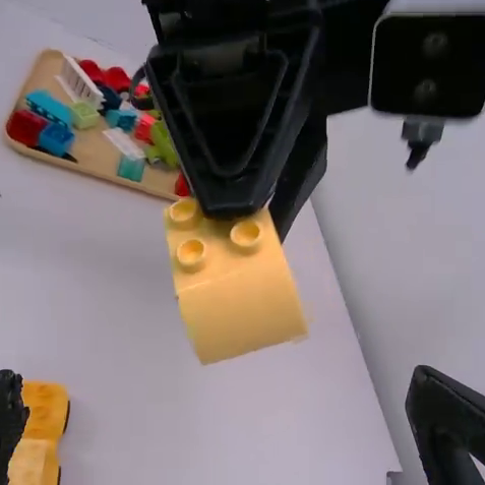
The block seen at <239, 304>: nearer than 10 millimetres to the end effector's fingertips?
No
